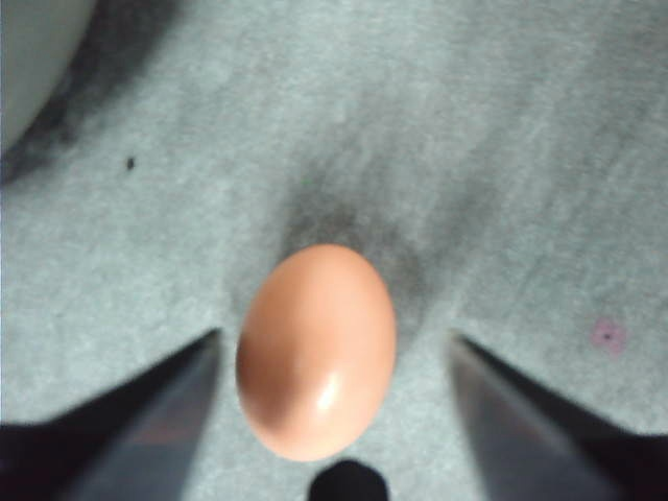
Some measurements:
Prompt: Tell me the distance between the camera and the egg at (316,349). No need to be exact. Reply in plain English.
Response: Measured from the camera, the egg at (316,349) is 115 millimetres away.

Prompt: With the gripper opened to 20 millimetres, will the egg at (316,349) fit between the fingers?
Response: no

